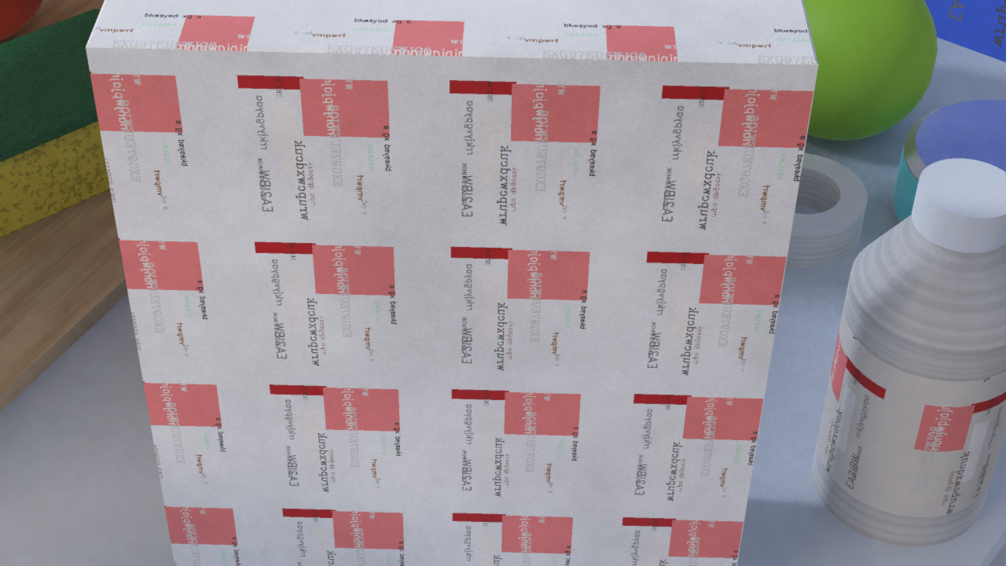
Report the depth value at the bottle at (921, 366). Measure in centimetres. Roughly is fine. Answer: 50 cm
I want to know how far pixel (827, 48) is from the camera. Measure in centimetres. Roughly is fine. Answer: 68 cm
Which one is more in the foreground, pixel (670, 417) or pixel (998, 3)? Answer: pixel (670, 417)
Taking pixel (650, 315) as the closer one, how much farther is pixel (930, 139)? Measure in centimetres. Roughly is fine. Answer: 24 cm
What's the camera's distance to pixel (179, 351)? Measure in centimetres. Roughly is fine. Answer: 45 cm
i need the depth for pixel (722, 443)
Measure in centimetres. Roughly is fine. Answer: 47 cm
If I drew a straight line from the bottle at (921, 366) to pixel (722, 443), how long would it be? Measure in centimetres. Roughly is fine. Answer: 8 cm
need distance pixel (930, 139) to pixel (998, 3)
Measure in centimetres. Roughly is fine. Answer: 51 cm
